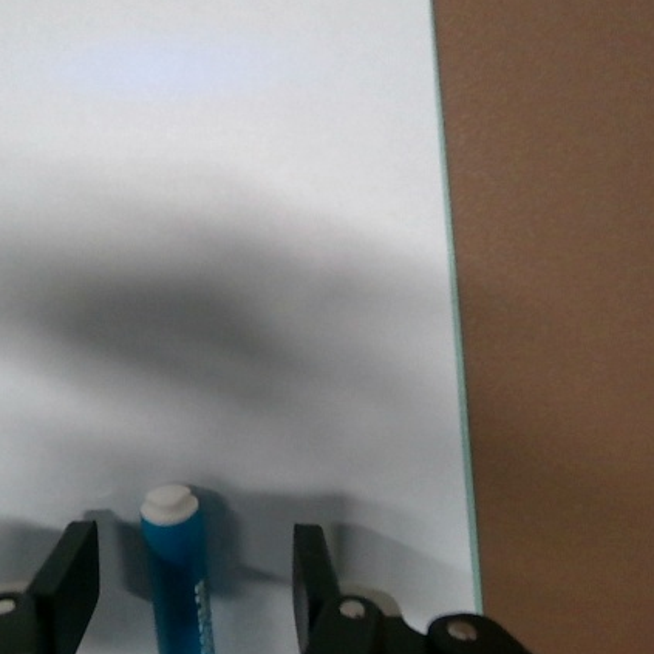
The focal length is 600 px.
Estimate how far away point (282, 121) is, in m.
0.148
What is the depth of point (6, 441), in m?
0.160
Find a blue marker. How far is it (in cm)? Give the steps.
Pixel: (181, 586)
Opposite edges: (152, 599), (209, 594)
Size in the image = sqrt((209 - 152)^2 + (599 - 594)^2) = 57 px
Actual size: about 1.5 cm
Distance = focal length * actual size / size in the image = 600 * 1.5 / 57 = 15.8 cm
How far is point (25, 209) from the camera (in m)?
0.149
